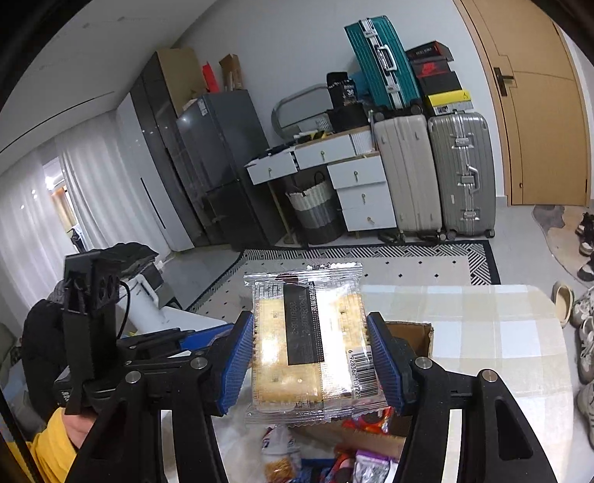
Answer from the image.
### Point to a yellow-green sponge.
This image doesn't seem to have a yellow-green sponge in it.

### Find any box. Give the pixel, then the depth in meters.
column 413, row 334, 0.3 metres

